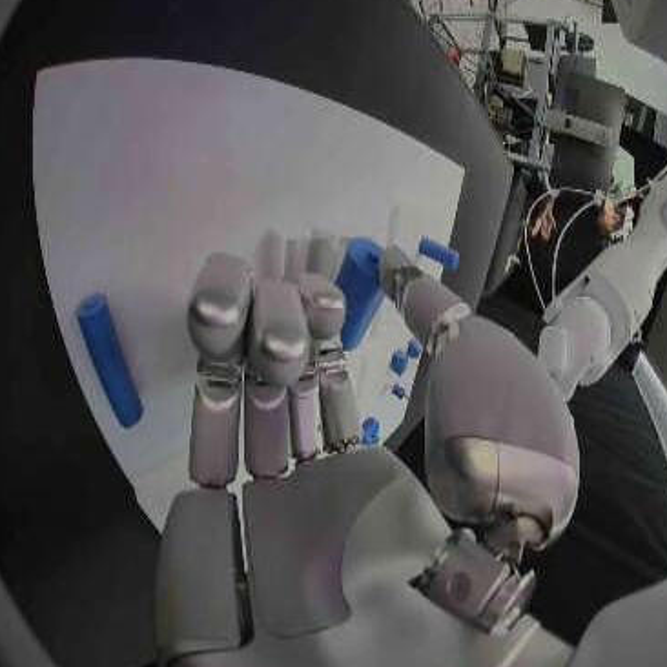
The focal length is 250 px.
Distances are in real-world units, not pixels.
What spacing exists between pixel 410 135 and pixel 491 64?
1.288m

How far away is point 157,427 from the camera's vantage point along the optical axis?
125 mm

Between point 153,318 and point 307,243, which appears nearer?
point 153,318

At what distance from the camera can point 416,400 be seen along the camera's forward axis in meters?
0.501

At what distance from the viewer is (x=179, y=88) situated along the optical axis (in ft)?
0.233

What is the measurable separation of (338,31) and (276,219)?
9.9 centimetres

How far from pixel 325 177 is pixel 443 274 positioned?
0.865 feet

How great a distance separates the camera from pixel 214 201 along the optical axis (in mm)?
104

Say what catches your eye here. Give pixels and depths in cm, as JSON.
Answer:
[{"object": "blue bar", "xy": [358, 287], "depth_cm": 15.1}]

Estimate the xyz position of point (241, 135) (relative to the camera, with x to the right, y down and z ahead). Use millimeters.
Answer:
(-46, -74, 98)

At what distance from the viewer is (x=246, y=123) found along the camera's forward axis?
0.097 metres

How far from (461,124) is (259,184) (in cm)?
26.4

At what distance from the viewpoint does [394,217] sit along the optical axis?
7.85 inches

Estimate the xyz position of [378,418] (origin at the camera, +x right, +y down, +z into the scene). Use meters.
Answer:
(0.065, 0.103, 0.357)

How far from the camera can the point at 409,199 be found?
205 millimetres

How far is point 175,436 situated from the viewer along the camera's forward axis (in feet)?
0.446

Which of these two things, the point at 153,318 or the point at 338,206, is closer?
the point at 153,318

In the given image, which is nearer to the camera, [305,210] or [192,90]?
[192,90]
